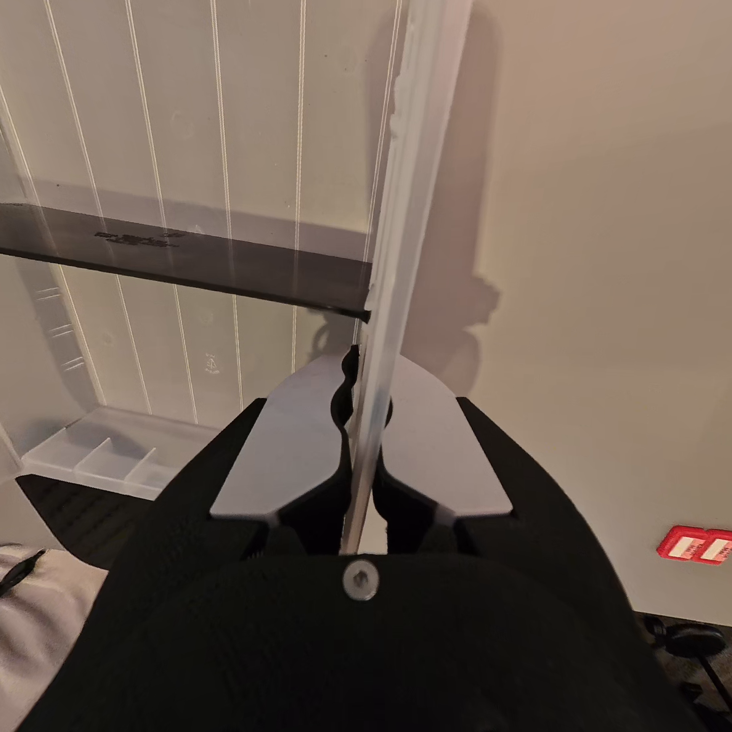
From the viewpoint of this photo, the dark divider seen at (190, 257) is 0.114 meters away.
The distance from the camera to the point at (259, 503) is 0.066 meters.
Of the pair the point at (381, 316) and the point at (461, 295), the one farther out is the point at (461, 295).
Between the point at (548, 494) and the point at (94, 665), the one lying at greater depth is the point at (548, 494).
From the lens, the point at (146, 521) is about 0.063 meters away.
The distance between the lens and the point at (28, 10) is 0.123 meters.
